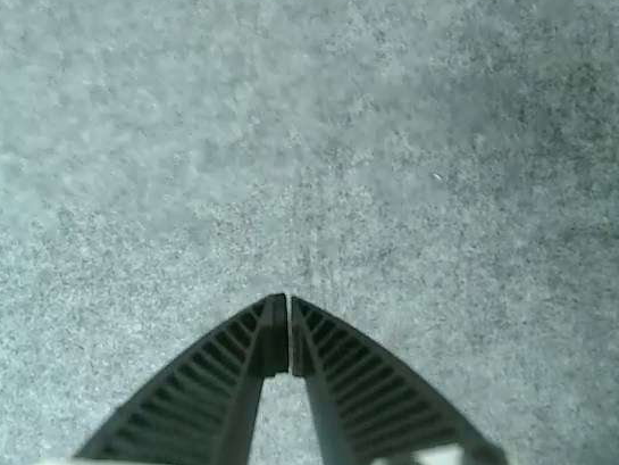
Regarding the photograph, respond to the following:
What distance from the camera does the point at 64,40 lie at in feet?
1.041

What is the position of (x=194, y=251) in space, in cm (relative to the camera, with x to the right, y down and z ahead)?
(-6.7, 1.1, 30.1)

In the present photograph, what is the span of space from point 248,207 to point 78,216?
10.9 cm

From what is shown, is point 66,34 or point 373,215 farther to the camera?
point 66,34

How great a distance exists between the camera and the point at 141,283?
309 millimetres

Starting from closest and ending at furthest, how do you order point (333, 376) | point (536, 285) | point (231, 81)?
point (333, 376)
point (536, 285)
point (231, 81)

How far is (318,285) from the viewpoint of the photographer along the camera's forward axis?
285mm

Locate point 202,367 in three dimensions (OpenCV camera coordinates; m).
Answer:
(-0.021, 0.027, 0.103)

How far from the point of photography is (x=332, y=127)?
28.0 centimetres

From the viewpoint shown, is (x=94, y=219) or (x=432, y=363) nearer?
(x=432, y=363)

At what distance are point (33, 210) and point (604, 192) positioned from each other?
326mm

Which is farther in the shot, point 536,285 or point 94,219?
point 94,219

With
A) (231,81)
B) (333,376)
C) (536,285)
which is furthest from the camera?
(231,81)

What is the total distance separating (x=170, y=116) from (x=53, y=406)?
0.193 metres

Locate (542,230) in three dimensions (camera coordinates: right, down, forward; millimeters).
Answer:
(118, -1, 259)

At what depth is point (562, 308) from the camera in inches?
10.17

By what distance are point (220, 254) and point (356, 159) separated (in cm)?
9.4

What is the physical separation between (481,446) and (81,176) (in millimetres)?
297

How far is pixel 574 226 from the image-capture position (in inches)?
10.06

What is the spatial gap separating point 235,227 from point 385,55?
126mm

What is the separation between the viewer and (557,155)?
0.256 meters

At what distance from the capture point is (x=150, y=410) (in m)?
0.091

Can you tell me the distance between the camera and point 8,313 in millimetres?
330
